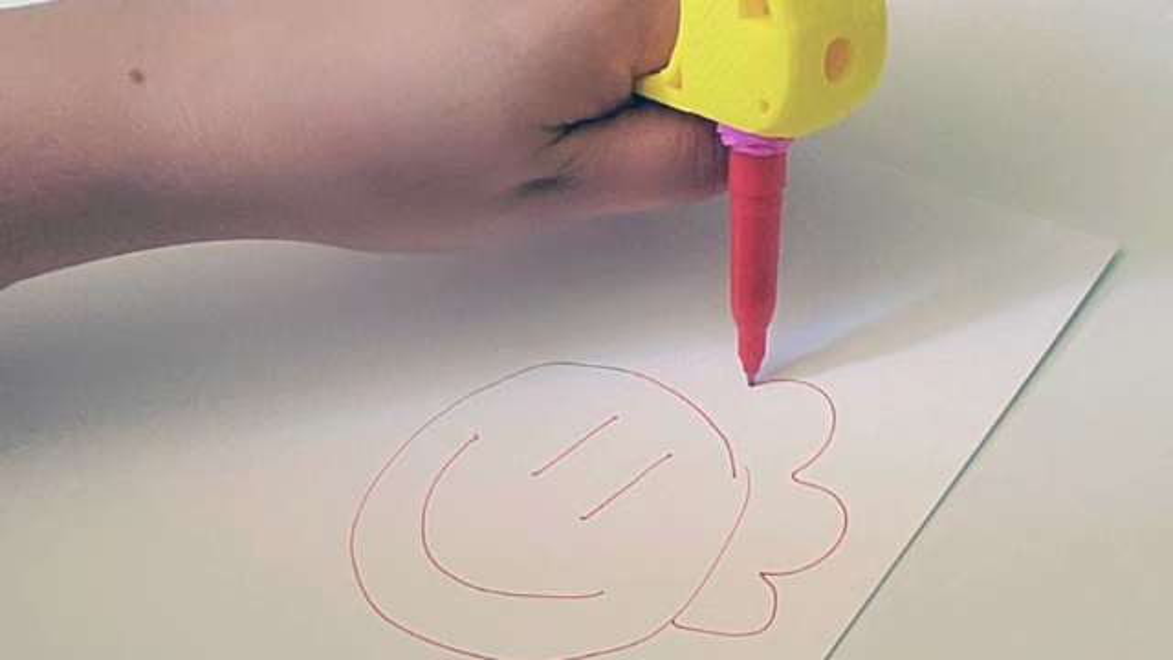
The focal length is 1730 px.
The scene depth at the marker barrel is 37.8 cm.
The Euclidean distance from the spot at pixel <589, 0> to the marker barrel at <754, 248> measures 6.4 cm.
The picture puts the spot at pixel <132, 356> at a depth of 41.8 cm.
